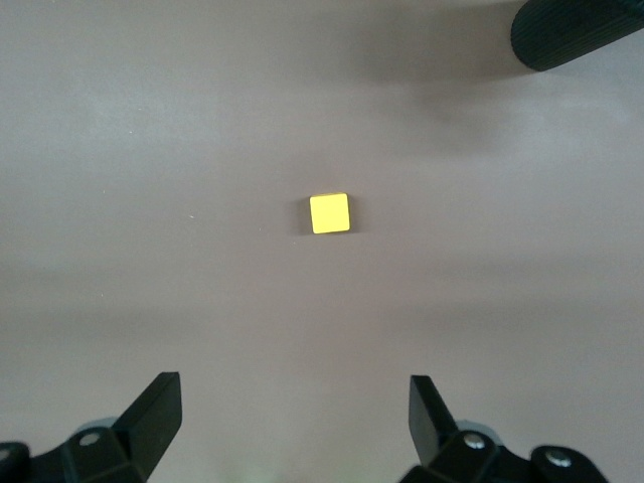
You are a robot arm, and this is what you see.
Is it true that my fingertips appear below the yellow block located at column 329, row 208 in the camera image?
yes
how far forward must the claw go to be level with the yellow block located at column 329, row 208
about 36.6 cm
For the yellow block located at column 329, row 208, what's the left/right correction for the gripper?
right 2.1 cm
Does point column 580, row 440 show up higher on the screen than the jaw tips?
no
